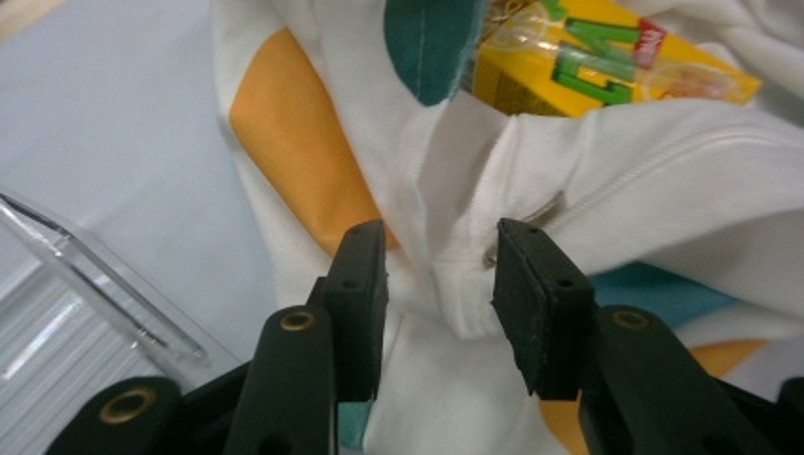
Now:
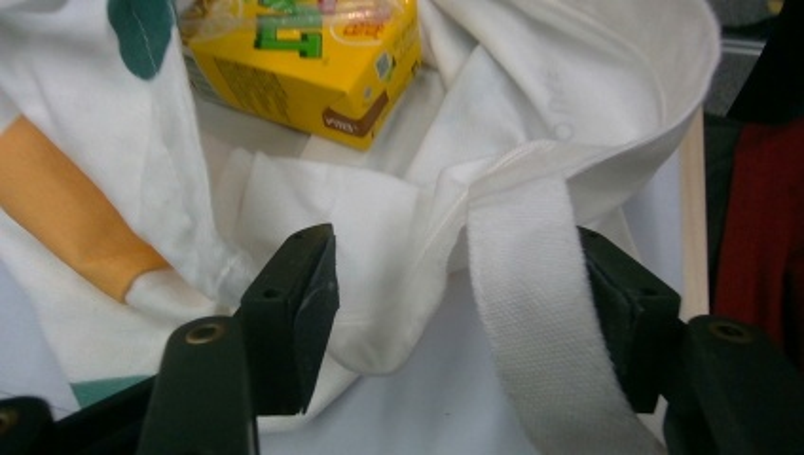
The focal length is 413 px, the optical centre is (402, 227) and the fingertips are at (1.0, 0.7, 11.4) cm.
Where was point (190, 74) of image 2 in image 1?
[462, 78]
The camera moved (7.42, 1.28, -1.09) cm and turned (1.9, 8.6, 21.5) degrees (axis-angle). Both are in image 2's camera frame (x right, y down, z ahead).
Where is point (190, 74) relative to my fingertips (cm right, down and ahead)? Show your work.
Same point in image 1: (462, 78)
Lens distortion: small
With the camera's turn undone = (462, 78) rotated by (-1.9, -8.6, -21.5) degrees = (345, 93)
Disparity in x = 345 − 190 = 155 px
Pixels from centre = 345 − 402 = -57 px
Depth = (focal length × move right − pixels from centre × move ahead) / disparity = (413 × 7.42 − (-57) × (-1.09)) / 155 = (3064.46 − 62.13) / 155 = 3002.33 / 155 = 19.4 cm
Right of the camera = (x − centre x) × depth / focal length = (190 − 402) × 19.4 / 413 = -10.0 cm
Down from the camera = (y − centre y) × depth / focal length = (74 − 227) × 19.4 / 413 = -7.2 cm
Offset = (right, down, depth) − fingertips = (-10.0, -7.2, 19.4) − (1.0, 0.7, 11.4) = (-11.0, -7.9, 8.0) cm
Between the fingers? no
